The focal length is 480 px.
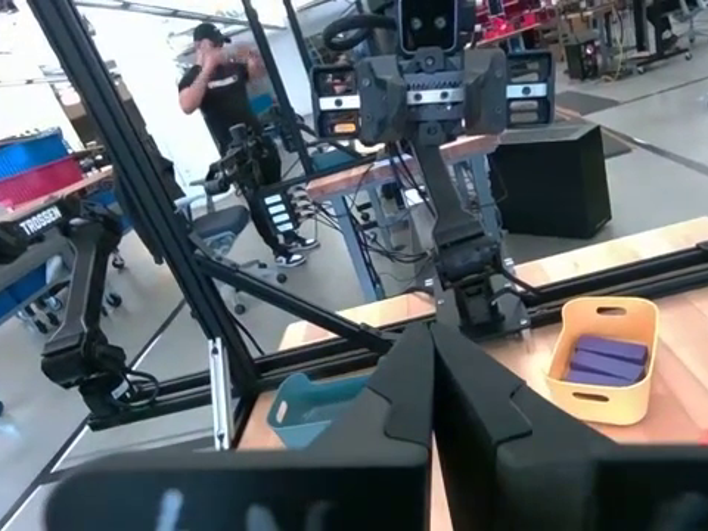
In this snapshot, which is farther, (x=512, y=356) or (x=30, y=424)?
(x=30, y=424)

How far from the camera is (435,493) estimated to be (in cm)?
45.9

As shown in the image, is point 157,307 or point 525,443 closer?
point 525,443

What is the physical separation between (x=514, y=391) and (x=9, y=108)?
17.664 ft

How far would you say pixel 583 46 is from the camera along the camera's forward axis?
531.0 cm

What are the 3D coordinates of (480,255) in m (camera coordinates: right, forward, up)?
(0.168, 0.619, 0.013)

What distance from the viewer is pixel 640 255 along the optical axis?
679 millimetres

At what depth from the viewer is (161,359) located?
2818mm

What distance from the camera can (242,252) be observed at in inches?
143.80

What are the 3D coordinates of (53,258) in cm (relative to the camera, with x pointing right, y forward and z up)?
(-220.8, 366.8, 5.0)

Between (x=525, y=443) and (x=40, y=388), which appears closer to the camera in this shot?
(x=525, y=443)

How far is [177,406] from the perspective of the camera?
0.759m

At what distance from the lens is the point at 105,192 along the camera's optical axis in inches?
150.44

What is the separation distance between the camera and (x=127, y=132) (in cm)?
59.1

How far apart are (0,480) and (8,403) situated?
0.881 m

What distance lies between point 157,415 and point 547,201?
2.205m

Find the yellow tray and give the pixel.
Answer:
(567, 375)

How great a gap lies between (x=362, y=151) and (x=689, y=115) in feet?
10.659
